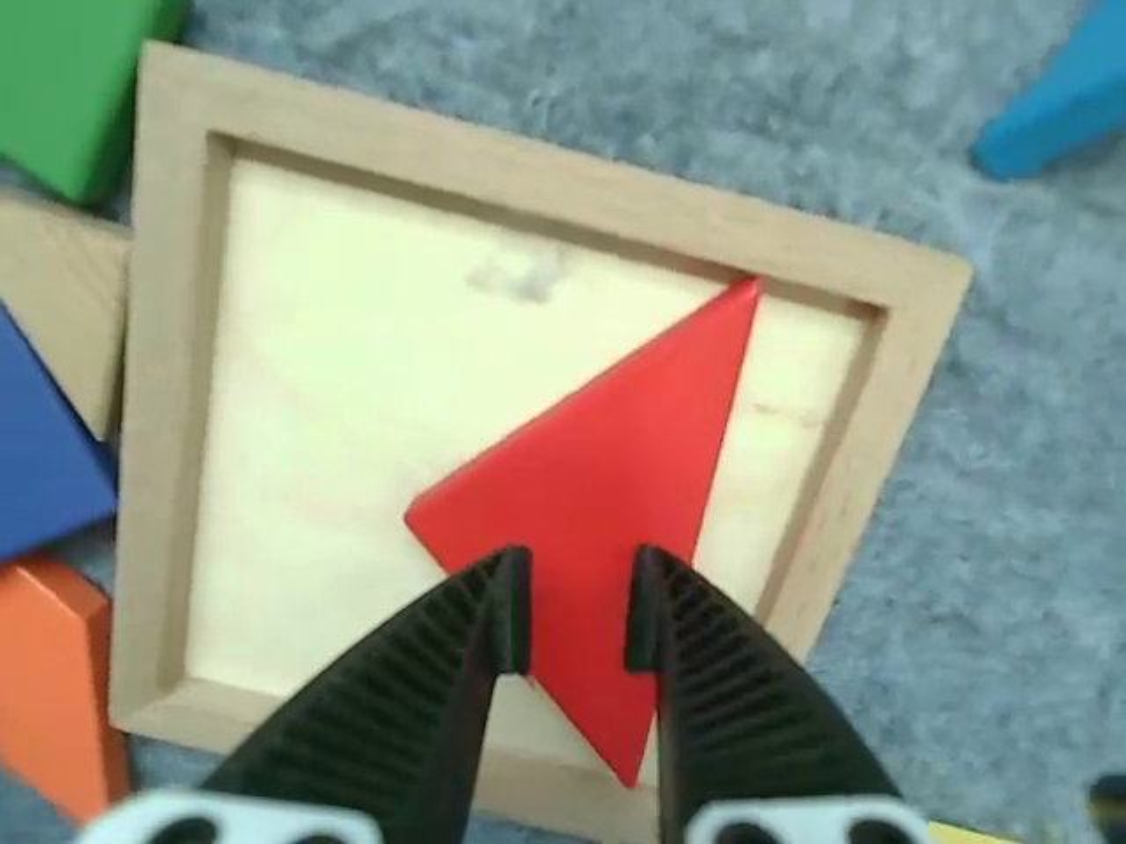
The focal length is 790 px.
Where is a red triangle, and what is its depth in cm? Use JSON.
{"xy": [616, 477], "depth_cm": 12.7}
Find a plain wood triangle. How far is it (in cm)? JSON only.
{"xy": [53, 299], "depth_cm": 12.2}
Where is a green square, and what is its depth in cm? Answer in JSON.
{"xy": [71, 72], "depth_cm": 11.1}
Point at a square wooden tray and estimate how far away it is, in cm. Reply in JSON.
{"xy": [160, 352], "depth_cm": 12.4}
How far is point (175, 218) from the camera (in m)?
0.117
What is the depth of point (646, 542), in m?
0.130
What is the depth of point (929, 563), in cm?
13.8
